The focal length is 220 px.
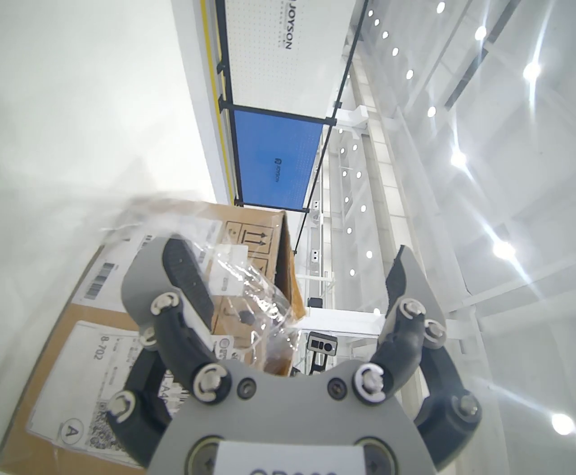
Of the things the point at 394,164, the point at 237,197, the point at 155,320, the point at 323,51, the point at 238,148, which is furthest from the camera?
the point at 394,164

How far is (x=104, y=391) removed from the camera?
0.430 ft

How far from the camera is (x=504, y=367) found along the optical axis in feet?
11.475

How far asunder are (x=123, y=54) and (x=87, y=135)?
0.279 ft

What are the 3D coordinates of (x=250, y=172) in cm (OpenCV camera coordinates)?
(-54.8, -83.0, 272.5)

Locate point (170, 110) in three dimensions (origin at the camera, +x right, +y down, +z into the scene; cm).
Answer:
(-15.9, -16.2, 26.7)

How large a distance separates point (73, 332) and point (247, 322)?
0.127 metres

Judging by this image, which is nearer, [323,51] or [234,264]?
[234,264]

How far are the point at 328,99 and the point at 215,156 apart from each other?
122.0 centimetres

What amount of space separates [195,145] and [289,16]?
1.874 metres

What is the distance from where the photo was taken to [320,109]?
6.714 feet

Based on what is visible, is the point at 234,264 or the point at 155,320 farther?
the point at 234,264

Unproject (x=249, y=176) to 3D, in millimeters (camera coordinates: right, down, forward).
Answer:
(-577, -790, 2786)

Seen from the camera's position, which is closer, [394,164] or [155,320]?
[155,320]

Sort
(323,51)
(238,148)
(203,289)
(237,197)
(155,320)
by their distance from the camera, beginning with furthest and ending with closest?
(237,197) > (238,148) > (323,51) > (203,289) > (155,320)

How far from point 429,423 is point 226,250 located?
0.592ft

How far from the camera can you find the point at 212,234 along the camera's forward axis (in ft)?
0.688

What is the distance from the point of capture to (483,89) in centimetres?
364.7

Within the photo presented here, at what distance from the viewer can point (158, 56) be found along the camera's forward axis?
22.5 centimetres

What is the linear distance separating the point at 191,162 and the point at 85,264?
230 millimetres

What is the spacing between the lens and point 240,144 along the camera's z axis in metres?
2.416

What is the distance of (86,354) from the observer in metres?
0.140

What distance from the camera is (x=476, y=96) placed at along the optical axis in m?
3.792
